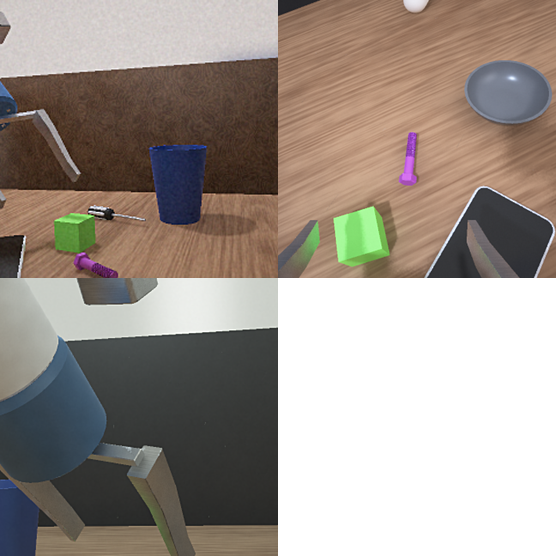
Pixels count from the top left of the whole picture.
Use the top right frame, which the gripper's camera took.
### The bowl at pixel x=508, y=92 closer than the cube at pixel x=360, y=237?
no

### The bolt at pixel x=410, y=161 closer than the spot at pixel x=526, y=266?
no

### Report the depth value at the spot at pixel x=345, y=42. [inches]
16.0

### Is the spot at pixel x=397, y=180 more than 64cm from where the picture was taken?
no

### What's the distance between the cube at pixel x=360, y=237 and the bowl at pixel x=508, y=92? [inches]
9.1

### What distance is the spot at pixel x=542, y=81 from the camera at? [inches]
11.8

